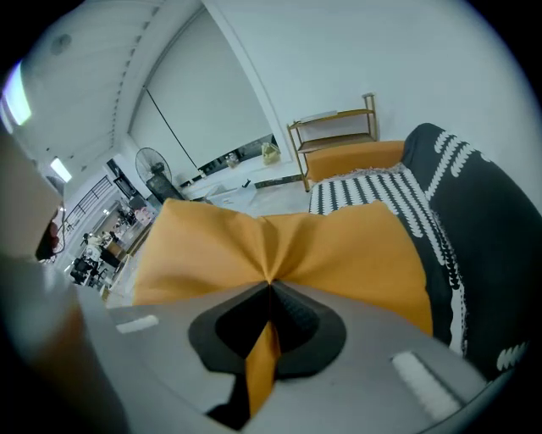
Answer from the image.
Q1. The spot at (241, 155) — depth, in meters? Reply in plain English.
A1. The z-distance from the camera to the spot at (241, 155) is 1.96 meters.

Q2. camera to the spot at (173, 127) longer than camera to the spot at (172, 160)? Reply YES or NO.
A2. NO.

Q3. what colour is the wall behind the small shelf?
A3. white

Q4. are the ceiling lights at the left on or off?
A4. they're on

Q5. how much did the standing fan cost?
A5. i can't tell the fan's price from a photo.

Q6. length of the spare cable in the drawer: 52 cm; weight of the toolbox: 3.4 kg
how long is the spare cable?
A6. 52 cm

Q7. The wooden shelf at (334, 122) and the spot at (186, 155): which is further from the camera? Reply in plain English.
A7. Of the pair the wooden shelf at (334, 122) and the spot at (186, 155), the one farther out is the spot at (186, 155).

